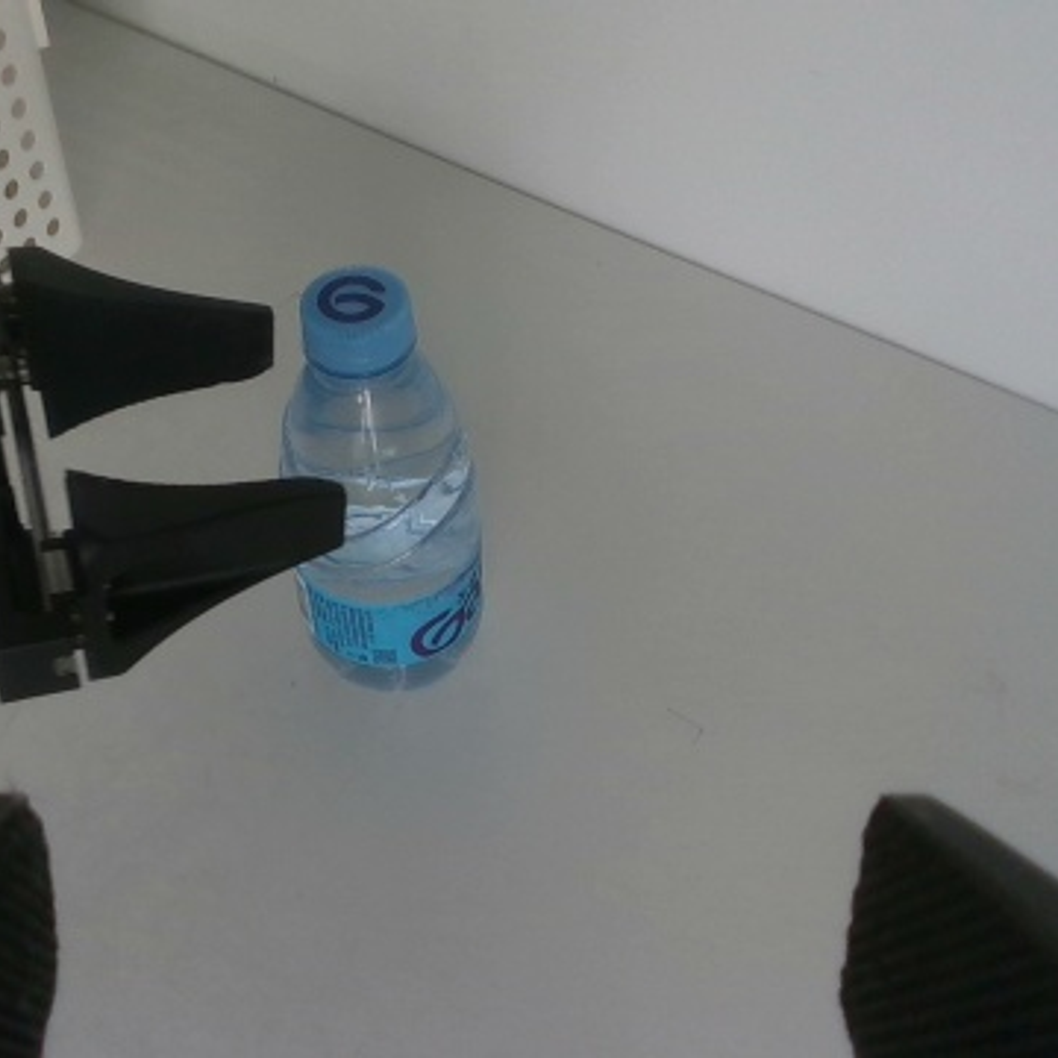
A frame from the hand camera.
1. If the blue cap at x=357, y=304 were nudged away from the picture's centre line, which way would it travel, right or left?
left
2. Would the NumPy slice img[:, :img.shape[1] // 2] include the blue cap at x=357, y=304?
yes
